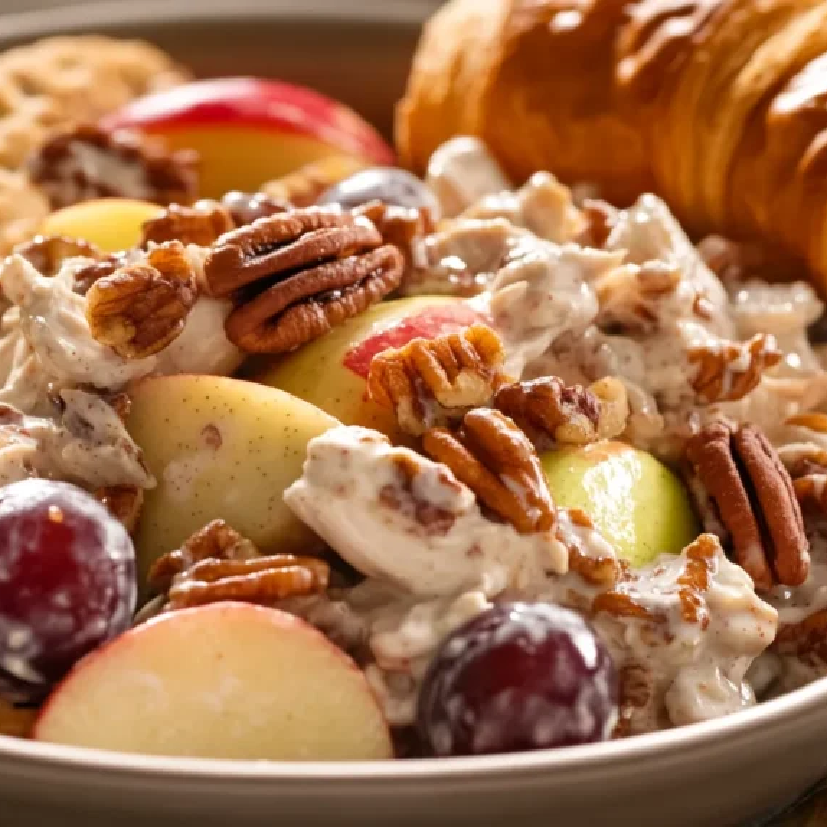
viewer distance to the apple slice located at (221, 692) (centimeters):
33.8
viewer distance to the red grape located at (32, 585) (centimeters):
34.1
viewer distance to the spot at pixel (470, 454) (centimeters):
36.3
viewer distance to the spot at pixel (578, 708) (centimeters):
33.3
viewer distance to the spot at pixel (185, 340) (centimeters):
38.7
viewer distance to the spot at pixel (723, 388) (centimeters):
40.0
